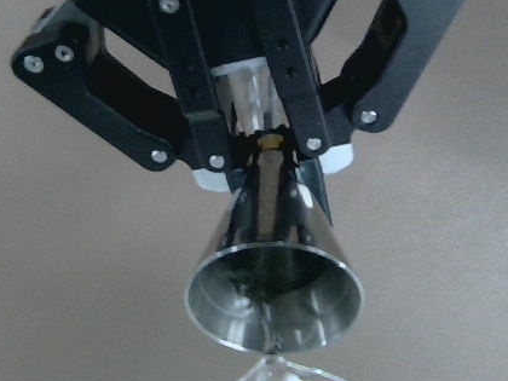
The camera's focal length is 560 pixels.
Query: Report the depth value at the steel cone-shaped jigger at 273,287. (in mm)
Result: 172 millimetres
Query: Looking at the steel cone-shaped jigger at 273,287, how wide is it, in mm?
Result: 46 millimetres
